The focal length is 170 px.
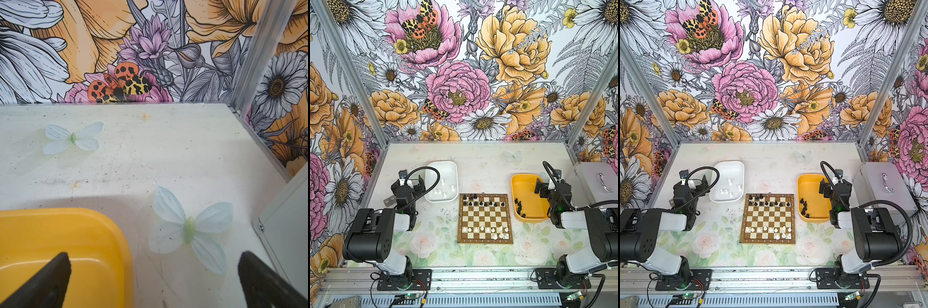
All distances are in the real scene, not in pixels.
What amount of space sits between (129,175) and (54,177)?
105 millimetres

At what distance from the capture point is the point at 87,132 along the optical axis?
320 mm

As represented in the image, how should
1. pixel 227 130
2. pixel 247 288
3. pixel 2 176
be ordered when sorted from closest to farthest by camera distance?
1. pixel 247 288
2. pixel 2 176
3. pixel 227 130

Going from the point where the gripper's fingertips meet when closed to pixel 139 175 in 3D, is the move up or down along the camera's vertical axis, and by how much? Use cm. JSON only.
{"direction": "up", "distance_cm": 2.4}

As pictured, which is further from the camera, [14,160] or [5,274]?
[14,160]

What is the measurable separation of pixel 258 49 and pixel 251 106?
119 mm

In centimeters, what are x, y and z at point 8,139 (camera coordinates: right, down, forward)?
(-25.1, -2.4, 30.0)

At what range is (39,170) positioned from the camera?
252 mm

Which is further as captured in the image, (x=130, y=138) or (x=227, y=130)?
(x=227, y=130)

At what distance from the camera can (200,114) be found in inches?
15.23

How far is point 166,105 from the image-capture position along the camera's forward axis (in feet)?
1.34

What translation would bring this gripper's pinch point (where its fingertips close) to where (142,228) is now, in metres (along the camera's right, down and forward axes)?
(-0.013, 0.027, 0.105)

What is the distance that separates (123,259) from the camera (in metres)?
0.11

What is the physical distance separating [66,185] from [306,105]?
412 millimetres

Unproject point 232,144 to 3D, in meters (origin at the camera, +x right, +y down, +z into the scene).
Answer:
(0.143, -0.015, 0.315)

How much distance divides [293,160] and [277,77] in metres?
0.16

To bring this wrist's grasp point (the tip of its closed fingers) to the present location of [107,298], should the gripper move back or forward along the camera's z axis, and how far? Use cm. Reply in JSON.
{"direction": "forward", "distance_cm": 5.3}

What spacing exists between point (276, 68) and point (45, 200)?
475mm

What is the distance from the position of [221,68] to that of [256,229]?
0.36 meters

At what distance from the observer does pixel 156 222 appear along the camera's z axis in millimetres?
203

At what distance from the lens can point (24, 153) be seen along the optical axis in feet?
0.91

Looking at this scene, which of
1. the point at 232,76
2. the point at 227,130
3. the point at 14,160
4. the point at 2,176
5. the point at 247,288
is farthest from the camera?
the point at 232,76

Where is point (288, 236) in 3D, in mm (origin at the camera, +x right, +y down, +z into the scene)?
(127, 73, 158)

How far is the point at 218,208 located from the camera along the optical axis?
8.66 inches

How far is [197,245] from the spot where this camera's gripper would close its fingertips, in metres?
0.11

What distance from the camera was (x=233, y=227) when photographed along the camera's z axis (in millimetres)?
203

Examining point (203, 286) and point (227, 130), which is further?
point (227, 130)
